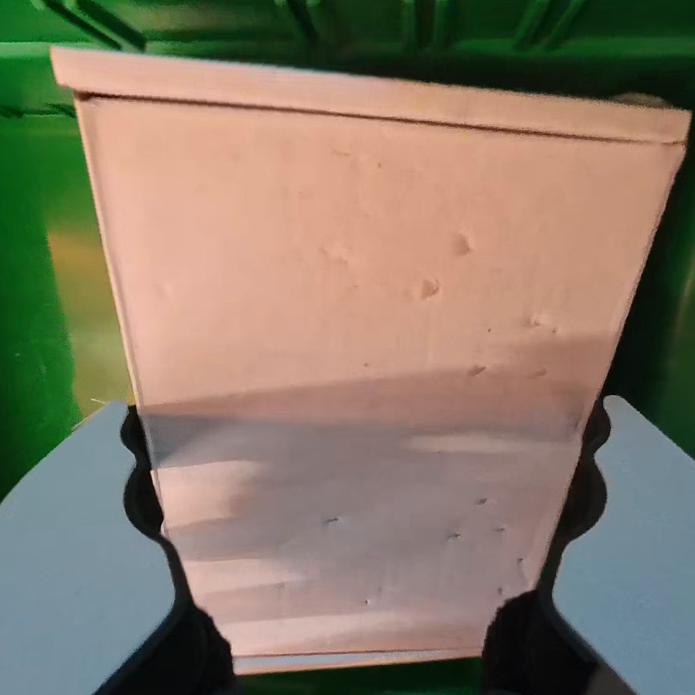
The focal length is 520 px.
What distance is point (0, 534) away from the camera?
0.267ft

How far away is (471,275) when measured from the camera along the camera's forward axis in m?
0.11

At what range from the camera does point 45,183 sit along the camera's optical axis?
0.20 m

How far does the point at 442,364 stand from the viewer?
0.11m

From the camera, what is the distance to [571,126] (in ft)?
0.32

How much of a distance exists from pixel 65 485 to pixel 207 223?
0.05 meters

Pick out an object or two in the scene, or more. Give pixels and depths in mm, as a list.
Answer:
- closed tan cardboard mailer box [372,310]: 110 mm

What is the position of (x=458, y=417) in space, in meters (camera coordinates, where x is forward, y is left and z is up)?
(0.118, -0.026, -0.018)

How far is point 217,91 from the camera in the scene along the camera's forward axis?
95 millimetres

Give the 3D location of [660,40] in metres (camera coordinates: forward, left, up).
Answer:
(0.112, -0.063, 0.059)

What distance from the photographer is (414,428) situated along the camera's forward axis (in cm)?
11.8

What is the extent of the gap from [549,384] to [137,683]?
0.10 m

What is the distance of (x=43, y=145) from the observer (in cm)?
19.4
